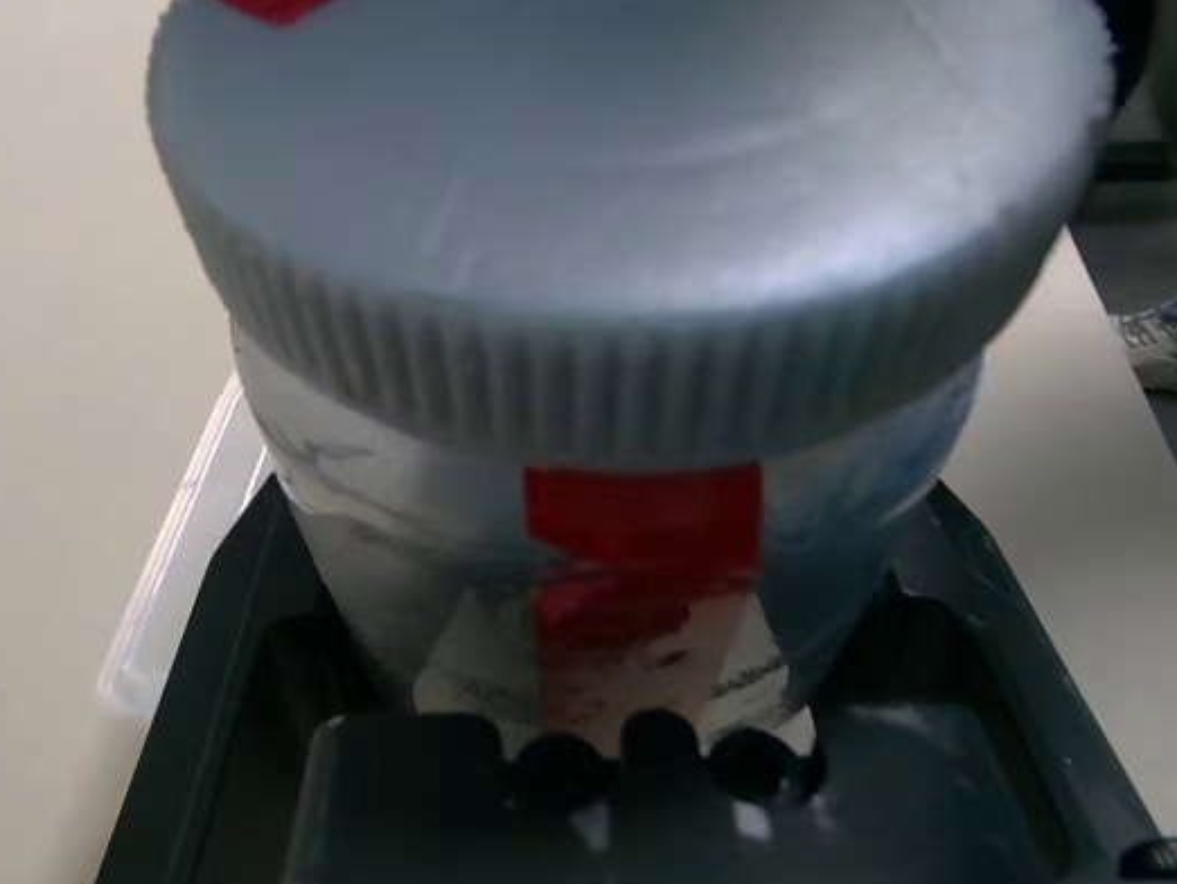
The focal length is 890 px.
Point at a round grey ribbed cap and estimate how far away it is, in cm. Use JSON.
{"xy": [614, 145], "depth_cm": 5.2}
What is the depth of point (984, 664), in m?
0.07
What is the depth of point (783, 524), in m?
0.06
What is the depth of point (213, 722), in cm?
7.2
